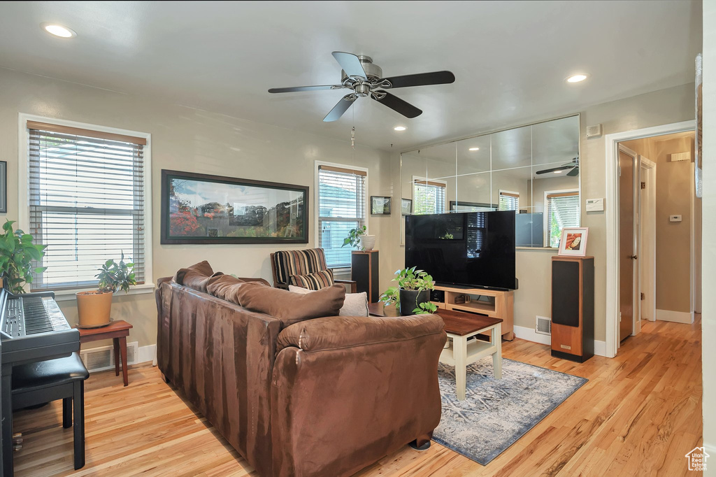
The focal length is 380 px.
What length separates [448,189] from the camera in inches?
194

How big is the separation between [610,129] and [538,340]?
225cm

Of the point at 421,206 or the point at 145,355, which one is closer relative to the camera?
the point at 145,355

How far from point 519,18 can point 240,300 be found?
2.20 m

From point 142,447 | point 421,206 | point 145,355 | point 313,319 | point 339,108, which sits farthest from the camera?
point 421,206

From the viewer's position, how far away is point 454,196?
4848 mm

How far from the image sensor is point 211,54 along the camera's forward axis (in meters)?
2.60

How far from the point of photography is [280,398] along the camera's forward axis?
4.96 ft

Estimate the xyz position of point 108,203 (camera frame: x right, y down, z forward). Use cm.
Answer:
(-219, -31, 333)

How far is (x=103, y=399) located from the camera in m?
2.71

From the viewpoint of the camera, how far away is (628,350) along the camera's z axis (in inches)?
147

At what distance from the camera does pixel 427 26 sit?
2.28 m

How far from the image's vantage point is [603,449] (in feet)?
6.74

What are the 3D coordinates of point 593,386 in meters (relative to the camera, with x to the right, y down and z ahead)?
(1.81, 1.13, 2.90)

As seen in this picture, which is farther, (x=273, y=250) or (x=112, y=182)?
(x=273, y=250)

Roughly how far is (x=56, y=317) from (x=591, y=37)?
353 centimetres

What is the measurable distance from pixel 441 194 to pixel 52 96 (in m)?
4.10

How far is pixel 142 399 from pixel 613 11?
3.87 meters

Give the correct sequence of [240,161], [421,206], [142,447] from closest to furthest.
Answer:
[142,447], [240,161], [421,206]

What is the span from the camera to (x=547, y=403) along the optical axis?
259 centimetres

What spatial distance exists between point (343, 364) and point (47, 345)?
1.27 metres

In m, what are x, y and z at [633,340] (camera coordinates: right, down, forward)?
(2.96, 1.10, 4.07)

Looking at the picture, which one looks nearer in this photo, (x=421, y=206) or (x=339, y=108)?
(x=339, y=108)
